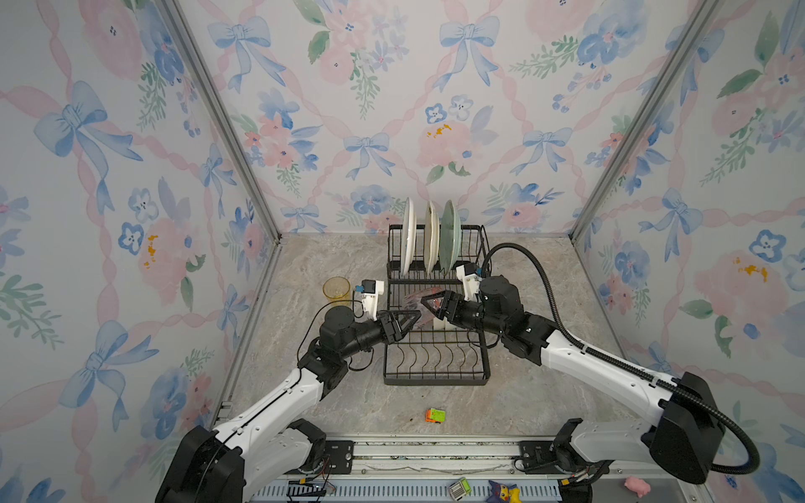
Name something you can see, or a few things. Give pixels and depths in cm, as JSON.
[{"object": "pink toy pig", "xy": [642, 488], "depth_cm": 69.8}, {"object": "purple yellow toy", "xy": [512, 491], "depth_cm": 69.1}, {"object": "small colourful toy cube", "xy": [432, 415], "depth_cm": 79.1}]
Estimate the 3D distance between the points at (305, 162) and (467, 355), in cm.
79.8
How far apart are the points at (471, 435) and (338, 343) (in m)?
0.45
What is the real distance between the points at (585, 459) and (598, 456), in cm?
4.1
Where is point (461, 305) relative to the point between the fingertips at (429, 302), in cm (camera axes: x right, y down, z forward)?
6.4, -0.4, -8.2
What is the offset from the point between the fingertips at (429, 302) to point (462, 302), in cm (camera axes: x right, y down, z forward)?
6.5, -1.0, -8.1
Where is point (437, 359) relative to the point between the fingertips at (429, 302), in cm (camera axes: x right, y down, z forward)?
3.3, 17.8, 13.9
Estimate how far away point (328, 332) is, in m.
0.58
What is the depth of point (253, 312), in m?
1.06
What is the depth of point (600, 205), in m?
1.11
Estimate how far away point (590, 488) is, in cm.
72.3
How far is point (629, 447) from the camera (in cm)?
51.9
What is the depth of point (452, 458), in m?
0.77
